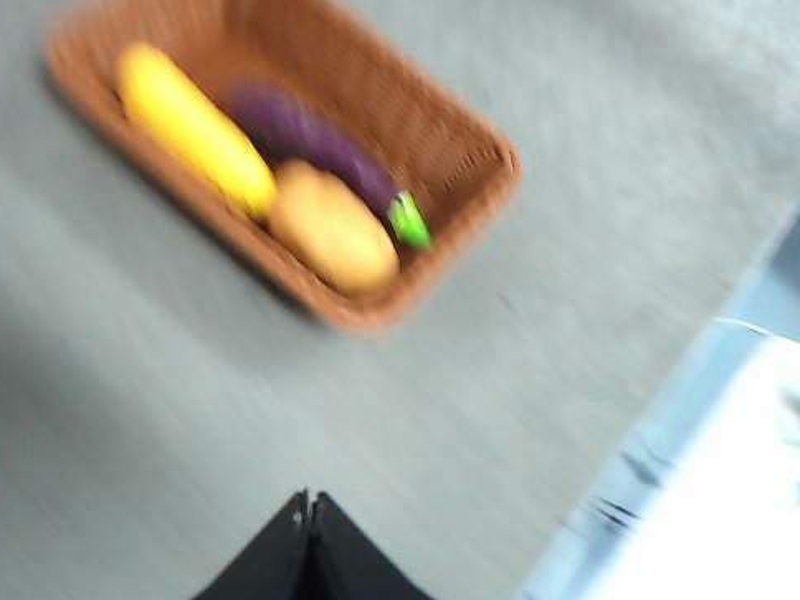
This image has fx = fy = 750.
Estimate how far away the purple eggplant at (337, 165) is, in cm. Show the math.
True size ≈ 16.0 cm
Opposite edges: (232, 95), (423, 223)
Apparent size = √((423 − 232)² + (223 − 95)²) = 230 px
Depth = focal length × true size / apparent size = 750 × 16.0 / 230 = 52.2 cm
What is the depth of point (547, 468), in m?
0.506
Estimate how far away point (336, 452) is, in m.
0.489
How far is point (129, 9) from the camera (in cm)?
52.8
